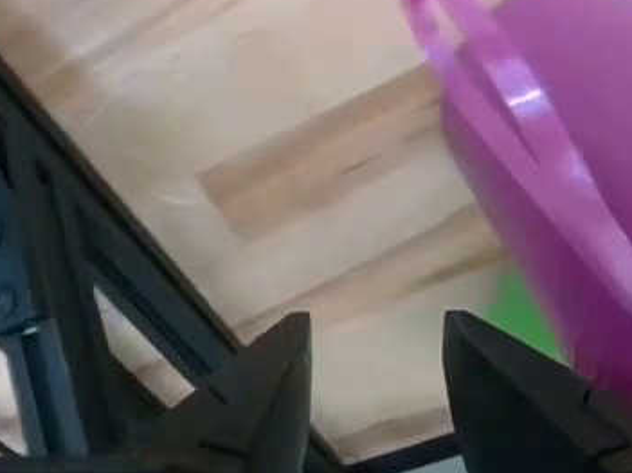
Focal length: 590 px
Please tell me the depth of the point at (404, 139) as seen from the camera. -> The point at (404, 139) sits about 0.203 metres away.
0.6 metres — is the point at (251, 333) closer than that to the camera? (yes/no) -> yes
